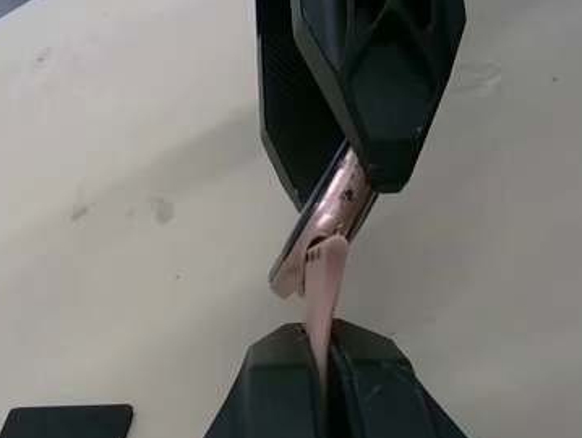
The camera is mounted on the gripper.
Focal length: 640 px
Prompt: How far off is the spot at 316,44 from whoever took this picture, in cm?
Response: 10.1 cm

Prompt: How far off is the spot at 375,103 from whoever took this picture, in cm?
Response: 9.8 cm

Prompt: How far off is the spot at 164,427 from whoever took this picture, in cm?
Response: 19.6 cm

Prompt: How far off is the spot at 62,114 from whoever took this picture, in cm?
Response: 39.4 cm

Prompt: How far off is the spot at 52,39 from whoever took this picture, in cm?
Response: 49.7 cm

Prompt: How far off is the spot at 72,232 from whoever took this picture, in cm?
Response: 29.5 cm

